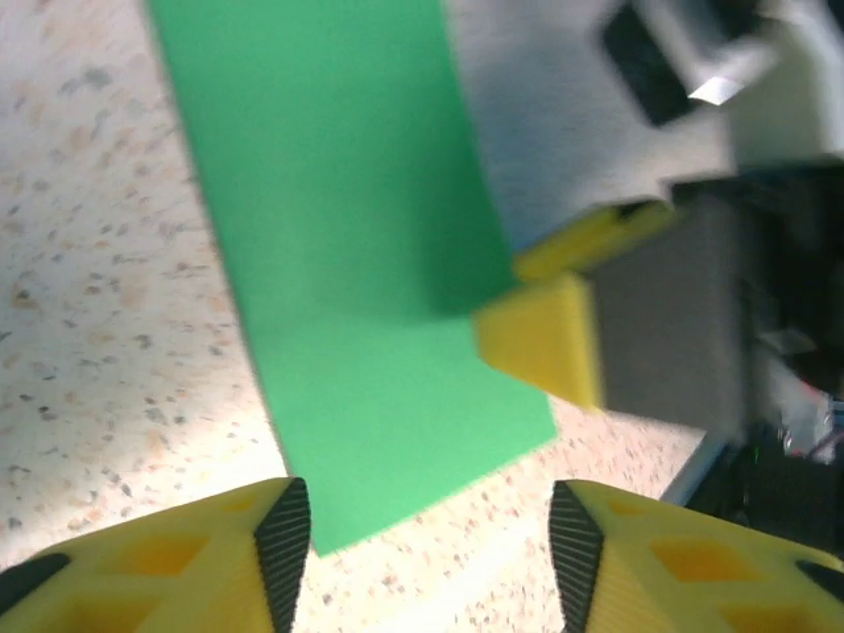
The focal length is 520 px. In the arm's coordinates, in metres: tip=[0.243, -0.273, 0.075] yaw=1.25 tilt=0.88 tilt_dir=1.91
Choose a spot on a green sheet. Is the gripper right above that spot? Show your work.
Green sheet: at (326, 121)
Spot straight below the gripper: (264, 441)
Offset right in the image ≈ 0.017 m
Offset up in the image ≈ 0.093 m
Image right, in the arm's axes = (cos(yaw), sin(yaw)) = (cos(1.25), sin(1.25)) = (0.315, 0.949)
Image up, in the arm's axes = (-sin(yaw), cos(yaw)) = (-0.949, 0.315)
Move = offset right · image right + offset up · image up = 0.017 · (0.315, 0.949) + 0.093 · (-0.949, 0.315) = (-0.083, 0.045) m
Goal = tip + move = (0.243, -0.273) + (-0.083, 0.045) = (0.160, -0.228) m
Distance to move = √((-0.083)² + 0.045²) = 0.094 m
Lined up (within 0.02 m)? 0.094 ≥ 0.02, so no
